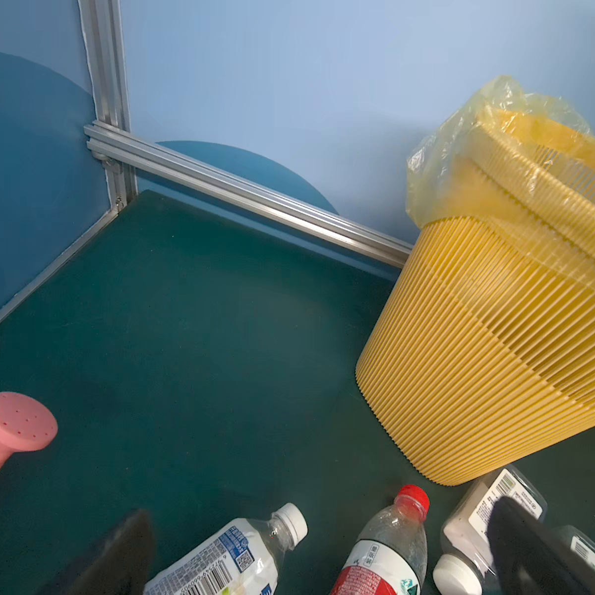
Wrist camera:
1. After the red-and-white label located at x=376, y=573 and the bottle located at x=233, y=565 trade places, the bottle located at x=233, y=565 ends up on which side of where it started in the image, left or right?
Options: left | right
right
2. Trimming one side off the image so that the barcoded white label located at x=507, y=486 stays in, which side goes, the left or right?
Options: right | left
left
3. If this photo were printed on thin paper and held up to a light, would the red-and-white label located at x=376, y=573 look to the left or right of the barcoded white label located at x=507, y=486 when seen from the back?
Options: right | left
right
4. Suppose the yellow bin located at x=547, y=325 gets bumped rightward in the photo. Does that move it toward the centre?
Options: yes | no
no
